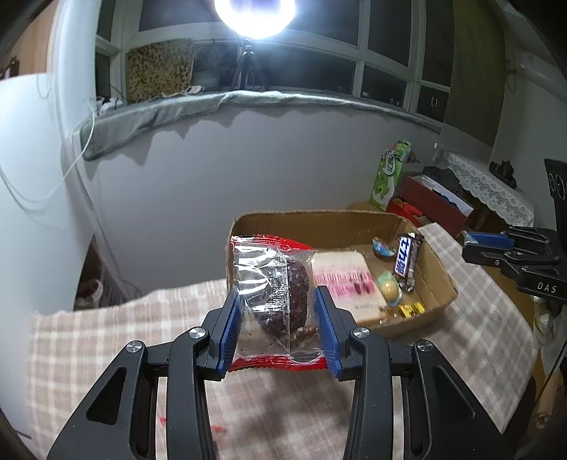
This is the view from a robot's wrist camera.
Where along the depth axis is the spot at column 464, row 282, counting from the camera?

Around 0.278 meters.

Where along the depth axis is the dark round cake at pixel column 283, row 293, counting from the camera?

Around 0.105 meters.

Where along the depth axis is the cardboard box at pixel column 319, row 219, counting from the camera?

Around 0.299 meters.

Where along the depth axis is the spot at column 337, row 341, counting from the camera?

Around 0.074 meters.

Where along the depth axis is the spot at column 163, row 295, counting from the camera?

Around 0.244 meters.

